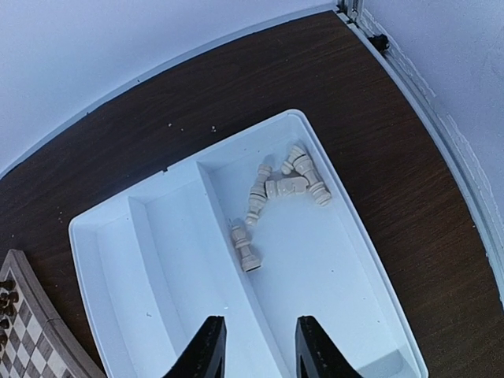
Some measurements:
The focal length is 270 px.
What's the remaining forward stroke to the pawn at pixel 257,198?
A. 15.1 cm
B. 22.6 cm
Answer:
A
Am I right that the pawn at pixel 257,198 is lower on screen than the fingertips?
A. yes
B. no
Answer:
B
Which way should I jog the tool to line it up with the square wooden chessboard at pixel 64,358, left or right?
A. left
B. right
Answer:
A
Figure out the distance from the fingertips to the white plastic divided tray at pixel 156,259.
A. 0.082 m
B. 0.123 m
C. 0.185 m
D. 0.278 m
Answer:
C
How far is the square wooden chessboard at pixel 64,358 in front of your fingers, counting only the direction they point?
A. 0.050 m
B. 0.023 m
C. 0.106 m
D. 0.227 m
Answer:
A
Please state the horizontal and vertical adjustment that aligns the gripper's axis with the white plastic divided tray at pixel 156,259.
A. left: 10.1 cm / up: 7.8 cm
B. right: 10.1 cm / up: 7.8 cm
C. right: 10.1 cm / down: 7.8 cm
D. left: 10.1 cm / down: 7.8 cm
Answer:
D
